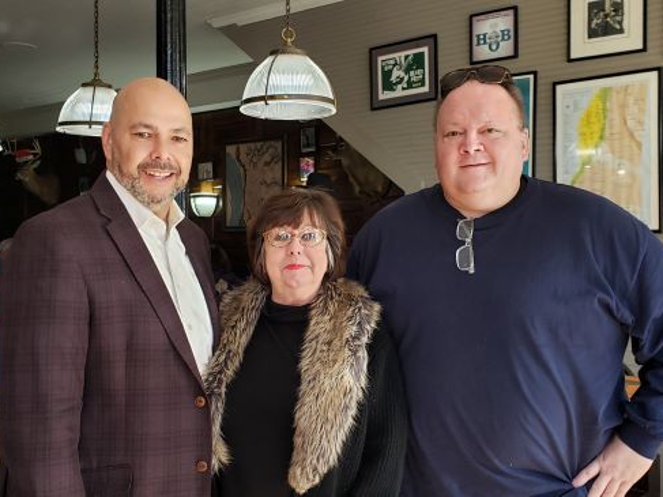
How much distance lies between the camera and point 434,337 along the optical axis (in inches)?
67.7

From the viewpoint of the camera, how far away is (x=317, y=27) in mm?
5759

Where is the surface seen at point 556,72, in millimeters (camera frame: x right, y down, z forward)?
(1327, -1039, 4591)

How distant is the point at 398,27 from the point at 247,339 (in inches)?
158

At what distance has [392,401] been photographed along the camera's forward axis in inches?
66.3

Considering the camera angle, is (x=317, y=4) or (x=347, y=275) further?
(x=317, y=4)

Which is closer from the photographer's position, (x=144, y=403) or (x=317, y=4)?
(x=144, y=403)

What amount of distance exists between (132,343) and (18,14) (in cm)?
570

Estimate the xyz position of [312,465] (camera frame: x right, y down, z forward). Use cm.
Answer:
(-4, 45, 160)

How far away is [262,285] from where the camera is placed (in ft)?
5.96

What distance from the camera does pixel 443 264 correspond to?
1759 mm

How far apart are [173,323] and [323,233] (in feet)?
1.31

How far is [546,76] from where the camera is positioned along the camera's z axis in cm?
462

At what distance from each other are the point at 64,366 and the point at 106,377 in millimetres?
103

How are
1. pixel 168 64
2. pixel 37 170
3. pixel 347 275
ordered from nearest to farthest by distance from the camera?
1. pixel 347 275
2. pixel 168 64
3. pixel 37 170

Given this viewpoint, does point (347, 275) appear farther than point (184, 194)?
No

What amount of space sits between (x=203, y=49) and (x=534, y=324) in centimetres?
677

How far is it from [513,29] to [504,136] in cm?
323

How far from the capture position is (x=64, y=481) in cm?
148

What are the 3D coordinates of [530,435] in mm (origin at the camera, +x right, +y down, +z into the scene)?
(428, 403, 1672)

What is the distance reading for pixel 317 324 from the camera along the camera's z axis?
5.51 ft

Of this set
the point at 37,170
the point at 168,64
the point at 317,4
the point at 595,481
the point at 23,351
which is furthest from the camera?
the point at 37,170

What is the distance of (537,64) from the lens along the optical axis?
15.3 feet
